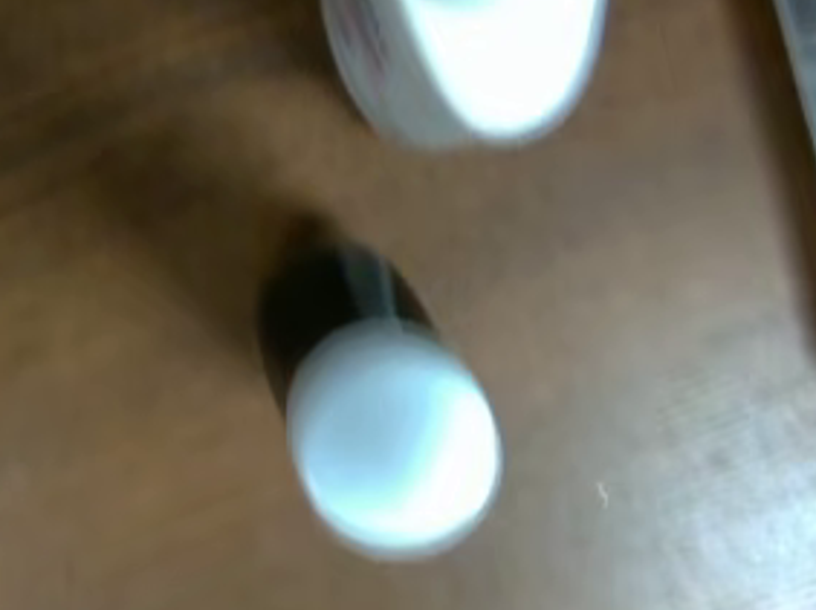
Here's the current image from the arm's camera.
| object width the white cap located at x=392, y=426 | 3cm |
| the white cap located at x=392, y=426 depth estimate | 13cm |
